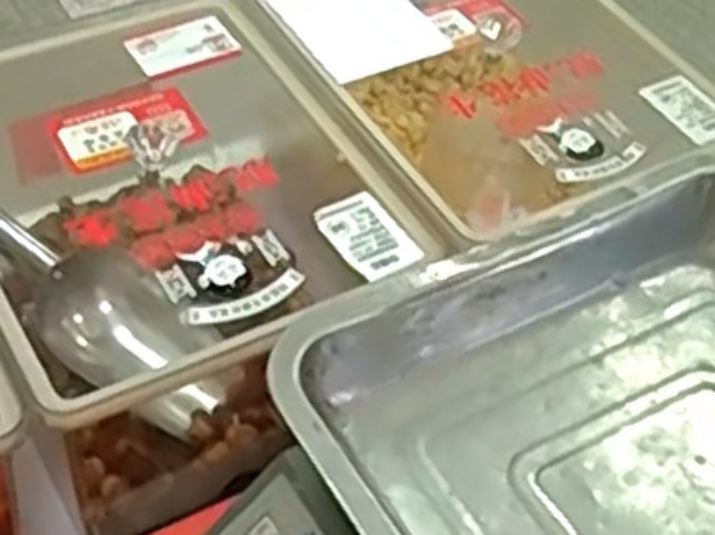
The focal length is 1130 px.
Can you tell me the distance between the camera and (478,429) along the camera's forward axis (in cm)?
48.4

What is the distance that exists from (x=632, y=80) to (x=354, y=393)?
0.423 metres

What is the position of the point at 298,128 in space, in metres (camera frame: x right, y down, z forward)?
(-0.051, -0.120, 0.975)

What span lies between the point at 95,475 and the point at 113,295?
0.404 feet

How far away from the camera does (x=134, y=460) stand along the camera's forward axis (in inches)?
28.20

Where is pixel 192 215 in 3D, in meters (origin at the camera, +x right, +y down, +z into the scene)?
(-0.097, -0.031, 0.663)

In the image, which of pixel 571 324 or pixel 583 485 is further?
pixel 571 324

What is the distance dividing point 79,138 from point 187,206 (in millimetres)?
98

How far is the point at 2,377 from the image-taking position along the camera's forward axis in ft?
1.851

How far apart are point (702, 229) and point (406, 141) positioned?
0.366 m

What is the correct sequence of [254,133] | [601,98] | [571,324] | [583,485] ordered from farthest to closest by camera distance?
[254,133] → [601,98] → [571,324] → [583,485]

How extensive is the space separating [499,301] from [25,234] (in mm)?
442

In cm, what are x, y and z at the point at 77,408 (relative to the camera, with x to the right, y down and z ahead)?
(-13.9, 7.0, 56.0)

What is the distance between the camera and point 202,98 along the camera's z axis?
0.940m

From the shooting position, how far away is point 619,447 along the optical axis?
0.483 meters

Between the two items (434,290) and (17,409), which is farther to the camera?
(17,409)

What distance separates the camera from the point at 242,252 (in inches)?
25.78

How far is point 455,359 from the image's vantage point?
502mm

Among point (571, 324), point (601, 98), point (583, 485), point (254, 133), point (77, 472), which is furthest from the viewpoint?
point (254, 133)

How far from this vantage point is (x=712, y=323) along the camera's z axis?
0.540 metres

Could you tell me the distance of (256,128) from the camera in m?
0.967

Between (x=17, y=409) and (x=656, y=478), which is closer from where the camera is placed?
(x=656, y=478)

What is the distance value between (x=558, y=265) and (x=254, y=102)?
1.635 ft
